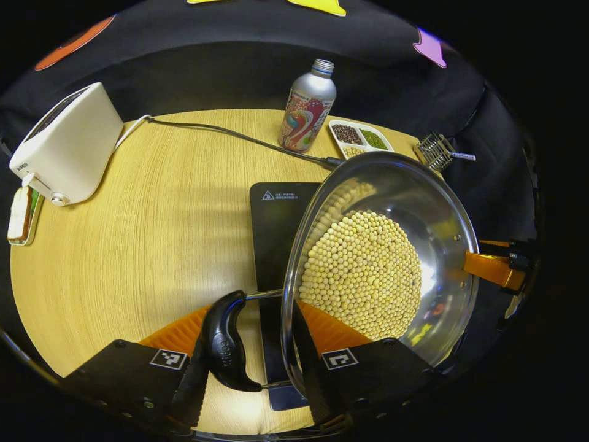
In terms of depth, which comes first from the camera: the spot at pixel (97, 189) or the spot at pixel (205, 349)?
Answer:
spot at pixel (205, 349)
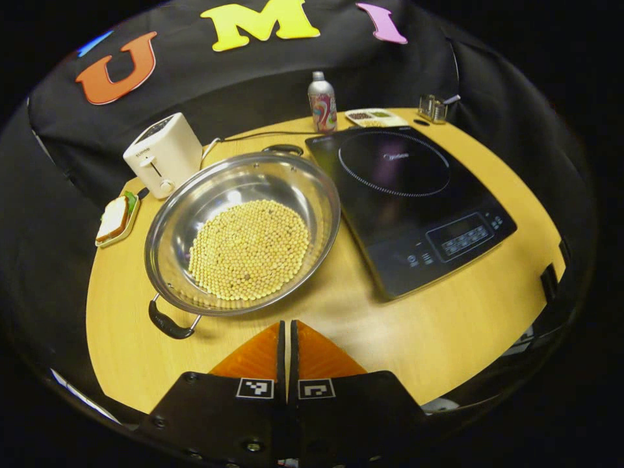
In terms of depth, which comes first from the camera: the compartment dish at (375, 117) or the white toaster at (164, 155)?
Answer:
white toaster
